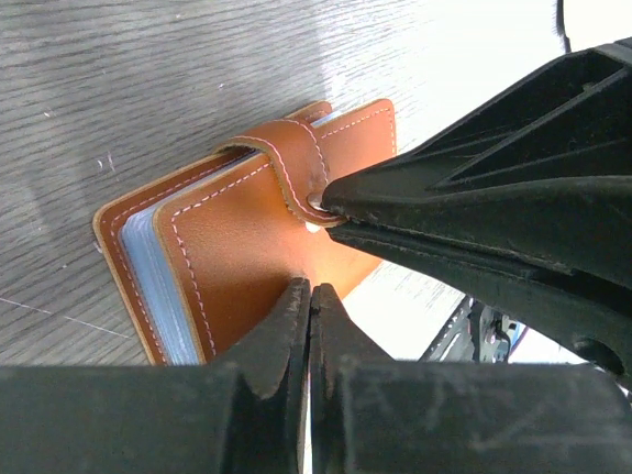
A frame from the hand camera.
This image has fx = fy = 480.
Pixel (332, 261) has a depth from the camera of 16 centimeters.
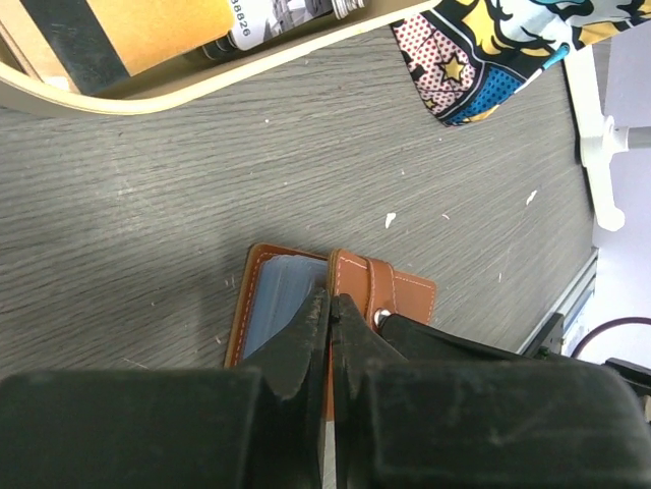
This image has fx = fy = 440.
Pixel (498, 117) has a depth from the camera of 33 centimeters.
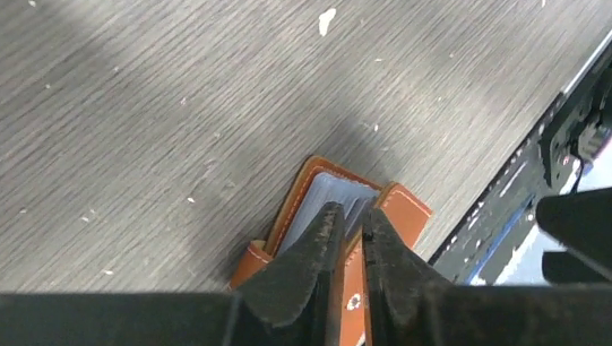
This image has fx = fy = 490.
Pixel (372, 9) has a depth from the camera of 20 centimeters.
